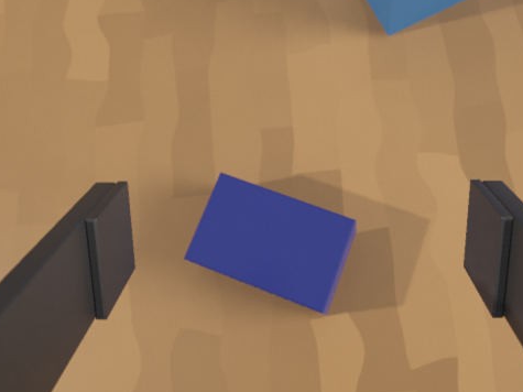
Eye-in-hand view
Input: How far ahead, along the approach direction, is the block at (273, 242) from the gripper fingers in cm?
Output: Approx. 8.7 cm.
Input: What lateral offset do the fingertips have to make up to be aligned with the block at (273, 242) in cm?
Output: Probably 1.0 cm to the left.
